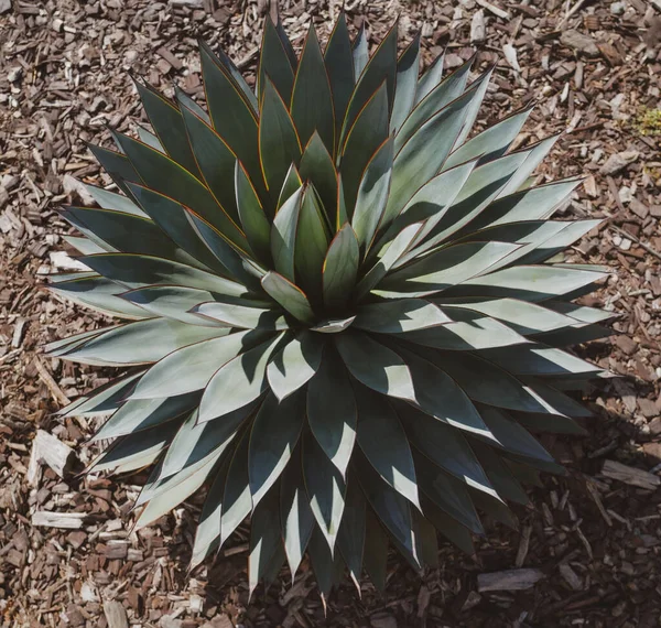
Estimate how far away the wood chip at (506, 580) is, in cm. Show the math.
Endpoints: (476, 583), (544, 576)
Real size ~ 30.0 cm
Apparent size = sqrt((544 - 476)**2 + (583 - 576)**2) = 68 px
Focal length ~ 620 px
Depth = focal length * real size / apparent size = 620 * 30.0 / 68 = 273.5 cm
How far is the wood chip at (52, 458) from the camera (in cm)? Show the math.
Endpoints: (53, 434), (34, 487)
Real size ~ 26.7 cm
Apparent size = sqrt((53 - 34)**2 + (487 - 434)**2) = 56 px
Depth = focal length * real size / apparent size = 620 * 26.7 / 56 = 295.6 cm
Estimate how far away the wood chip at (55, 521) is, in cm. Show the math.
Endpoints: (31, 518), (84, 521)
Real size ~ 25.0 cm
Apparent size = sqrt((84 - 31)**2 + (521 - 518)**2) = 53 px
Depth = focal length * real size / apparent size = 620 * 25.0 / 53 = 292.5 cm
